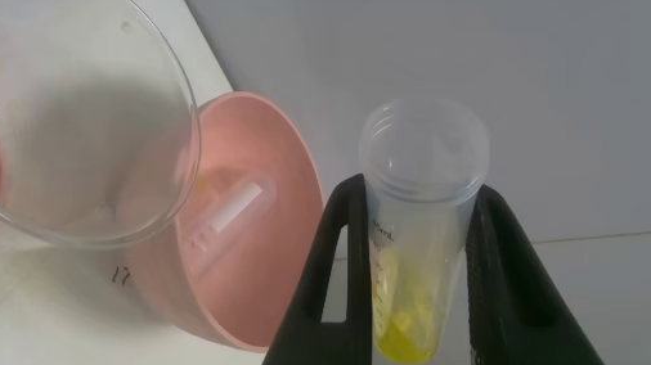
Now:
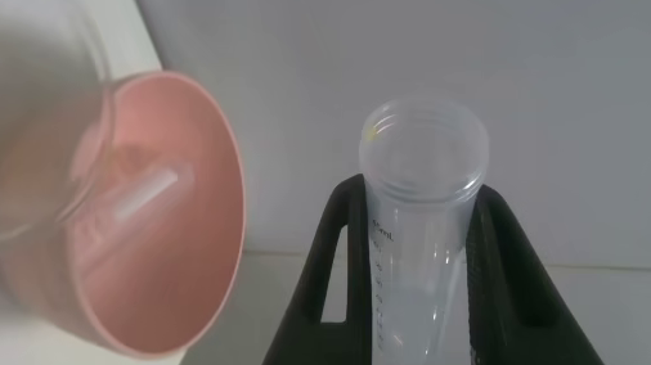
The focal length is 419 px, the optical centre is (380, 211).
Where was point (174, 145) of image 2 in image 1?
[255, 161]
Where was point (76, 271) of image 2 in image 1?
[189, 273]
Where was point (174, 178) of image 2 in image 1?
[259, 191]
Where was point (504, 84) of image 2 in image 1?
[564, 43]
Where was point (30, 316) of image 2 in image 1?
[160, 325]
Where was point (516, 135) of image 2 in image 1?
[586, 94]
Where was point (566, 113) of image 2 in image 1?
[639, 60]
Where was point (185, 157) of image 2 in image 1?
[266, 170]
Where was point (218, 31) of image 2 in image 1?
[278, 52]
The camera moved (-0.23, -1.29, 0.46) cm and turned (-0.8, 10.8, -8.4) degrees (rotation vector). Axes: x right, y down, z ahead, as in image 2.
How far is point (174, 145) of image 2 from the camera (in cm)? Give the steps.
In image 1: (255, 161)
Lens distortion: small
Without the rotation = (255, 161) rotated by (0.8, -10.8, 8.4) degrees = (173, 126)
Shift in y = 126 - 145 = -19 px
Pixels from centre = 126 - 211 = -85 px
Depth = (focal length * move down - pixels from centre * move ahead) / shift = (419 * (-1.29) - (-85) * 0.46) / (-19) = (-540.51 - (-39.1)) / (-19) = -501.41 / (-19) = 26.4 cm
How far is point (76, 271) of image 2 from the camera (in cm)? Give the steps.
In image 1: (189, 273)
Lens distortion: small
Without the rotation = (189, 273) rotated by (0.8, -10.8, 8.4) degrees = (76, 236)
Shift in y = 236 - 271 = -35 px
Pixels from centre = 236 - 211 = 25 px
Depth = (focal length * move down - pixels from centre * move ahead) / shift = (419 * (-1.29) - 25 * 0.46) / (-35) = (-540.51 - 11.5) / (-35) = -552.01 / (-35) = 15.8 cm
